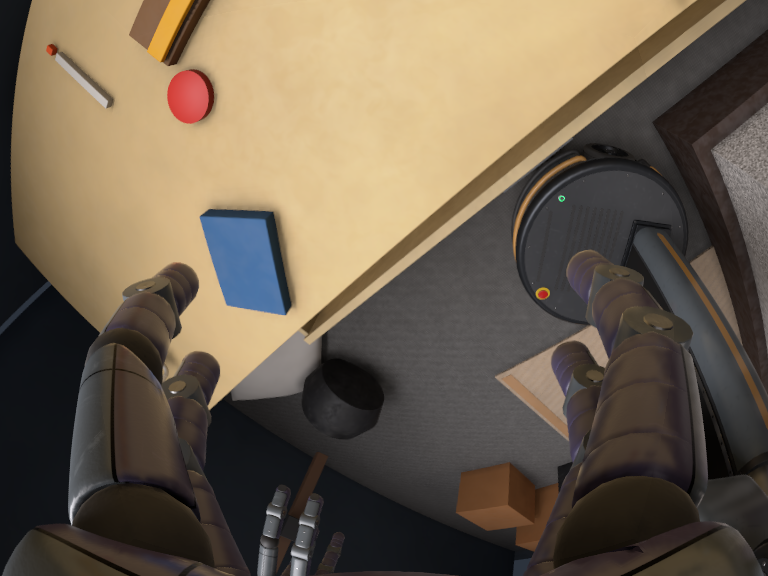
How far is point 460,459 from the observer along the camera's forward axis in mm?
2351

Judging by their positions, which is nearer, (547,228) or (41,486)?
(547,228)

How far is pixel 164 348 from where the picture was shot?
95mm

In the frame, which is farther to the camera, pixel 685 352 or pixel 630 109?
pixel 630 109

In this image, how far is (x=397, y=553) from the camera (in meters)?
2.76

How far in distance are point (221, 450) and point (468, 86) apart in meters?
2.78

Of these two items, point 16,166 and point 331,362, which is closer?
point 16,166

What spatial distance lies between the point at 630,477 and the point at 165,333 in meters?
0.12

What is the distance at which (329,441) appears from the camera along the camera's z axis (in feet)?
8.45

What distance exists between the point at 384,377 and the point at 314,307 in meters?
1.49

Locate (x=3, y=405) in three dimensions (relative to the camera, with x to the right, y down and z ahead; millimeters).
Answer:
(-2414, 745, 1370)

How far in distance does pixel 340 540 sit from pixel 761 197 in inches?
44.79

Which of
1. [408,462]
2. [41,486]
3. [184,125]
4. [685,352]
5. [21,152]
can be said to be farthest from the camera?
[408,462]

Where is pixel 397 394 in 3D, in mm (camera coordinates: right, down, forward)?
(76, 599, 2028)

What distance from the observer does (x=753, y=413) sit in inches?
14.74

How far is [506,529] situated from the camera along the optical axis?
3.15 meters

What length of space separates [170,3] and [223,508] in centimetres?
276.3

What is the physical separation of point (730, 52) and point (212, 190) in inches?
61.31

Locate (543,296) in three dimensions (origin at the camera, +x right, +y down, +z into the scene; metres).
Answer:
(0.514, 0.027, 1.120)

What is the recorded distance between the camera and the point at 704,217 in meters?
0.99

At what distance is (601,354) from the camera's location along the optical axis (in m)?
1.52

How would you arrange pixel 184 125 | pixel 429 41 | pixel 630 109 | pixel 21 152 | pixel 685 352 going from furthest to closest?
pixel 630 109 → pixel 21 152 → pixel 184 125 → pixel 429 41 → pixel 685 352

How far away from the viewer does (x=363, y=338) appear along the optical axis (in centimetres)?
181.0
